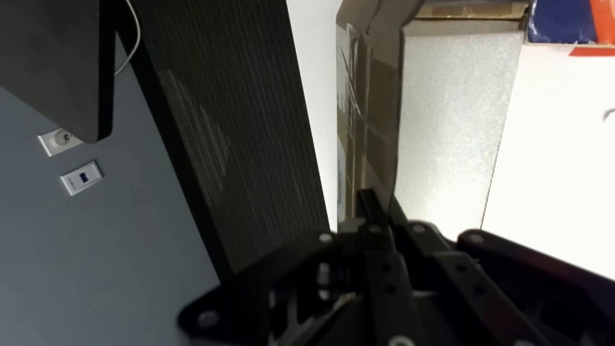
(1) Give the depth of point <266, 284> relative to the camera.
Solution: I'd estimate 0.097m.
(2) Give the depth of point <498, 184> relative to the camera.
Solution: I'd estimate 0.313m.
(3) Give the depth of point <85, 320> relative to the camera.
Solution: I'd estimate 1.160m.
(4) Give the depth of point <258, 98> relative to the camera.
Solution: I'd estimate 1.378m.
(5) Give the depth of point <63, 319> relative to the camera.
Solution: I'd estimate 1.101m.
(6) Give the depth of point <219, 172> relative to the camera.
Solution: I'd estimate 1.655m.
